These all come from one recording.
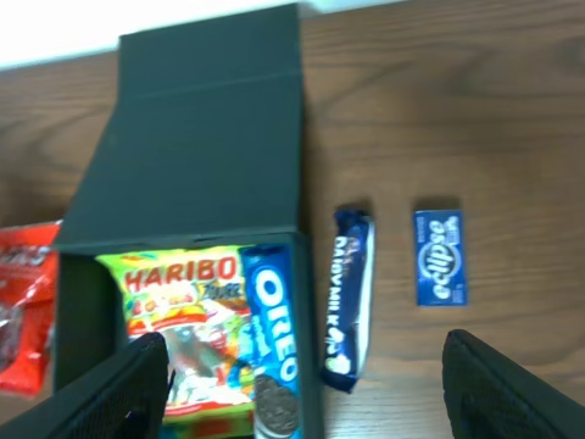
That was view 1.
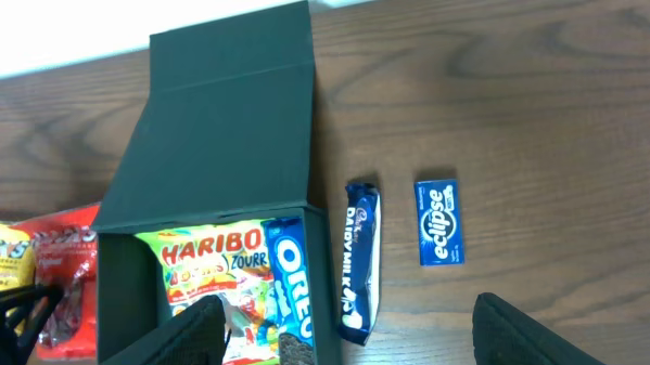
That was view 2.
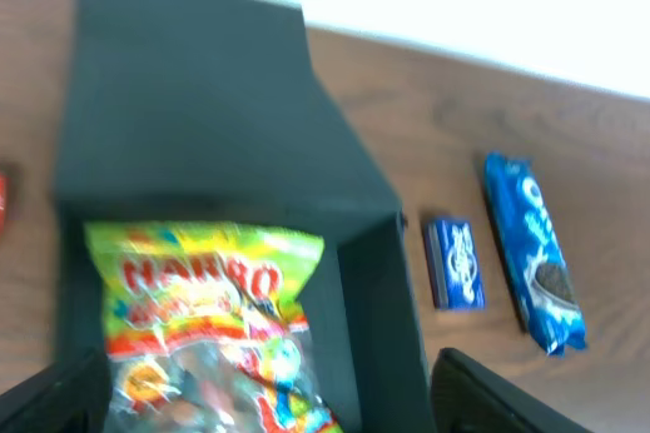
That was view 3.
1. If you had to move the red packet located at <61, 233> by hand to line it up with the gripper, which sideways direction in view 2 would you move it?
Right
